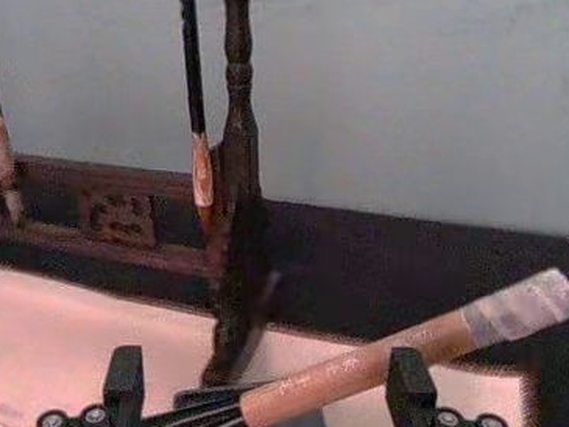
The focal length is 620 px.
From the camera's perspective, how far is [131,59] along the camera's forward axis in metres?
0.49

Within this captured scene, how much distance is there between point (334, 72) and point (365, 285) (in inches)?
6.11

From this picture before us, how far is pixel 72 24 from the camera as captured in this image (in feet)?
1.59

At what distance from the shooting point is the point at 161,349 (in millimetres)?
353

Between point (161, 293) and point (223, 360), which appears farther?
point (161, 293)

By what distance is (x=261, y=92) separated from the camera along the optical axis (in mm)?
469

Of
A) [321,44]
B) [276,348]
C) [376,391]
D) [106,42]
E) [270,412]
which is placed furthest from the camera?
[106,42]

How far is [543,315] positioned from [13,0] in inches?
18.86

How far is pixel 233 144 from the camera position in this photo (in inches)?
11.27

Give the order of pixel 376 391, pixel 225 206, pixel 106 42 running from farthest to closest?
pixel 106 42 → pixel 376 391 → pixel 225 206

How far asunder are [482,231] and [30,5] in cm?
40.3

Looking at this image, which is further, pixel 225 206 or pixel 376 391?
pixel 376 391

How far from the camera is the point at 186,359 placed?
0.35 m

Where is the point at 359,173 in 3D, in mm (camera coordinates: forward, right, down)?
(478, 57, -31)

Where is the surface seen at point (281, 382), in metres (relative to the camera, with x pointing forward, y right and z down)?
(0.216, -0.001, 0.058)

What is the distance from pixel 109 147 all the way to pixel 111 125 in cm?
2.2

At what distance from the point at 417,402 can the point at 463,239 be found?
31.3cm

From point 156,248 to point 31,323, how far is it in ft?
0.34

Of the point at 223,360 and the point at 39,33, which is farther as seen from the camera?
the point at 39,33

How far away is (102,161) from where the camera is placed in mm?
545

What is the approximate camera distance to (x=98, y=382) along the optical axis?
1.096 feet

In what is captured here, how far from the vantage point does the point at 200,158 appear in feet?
0.94

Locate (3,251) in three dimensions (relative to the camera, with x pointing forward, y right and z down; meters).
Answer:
(0.434, -0.204, 0.028)
